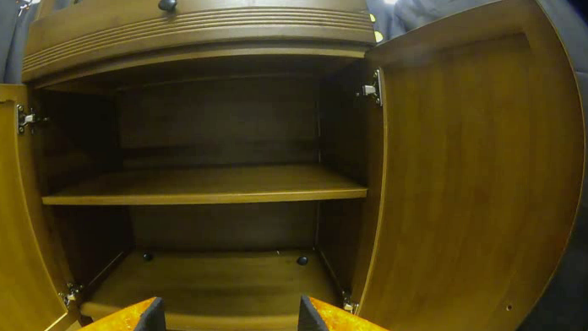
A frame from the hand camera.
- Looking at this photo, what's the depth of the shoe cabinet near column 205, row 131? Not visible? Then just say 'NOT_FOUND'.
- 634 mm
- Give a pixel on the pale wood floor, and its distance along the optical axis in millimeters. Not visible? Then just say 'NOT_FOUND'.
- NOT_FOUND
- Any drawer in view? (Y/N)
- Y
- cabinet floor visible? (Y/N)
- Y
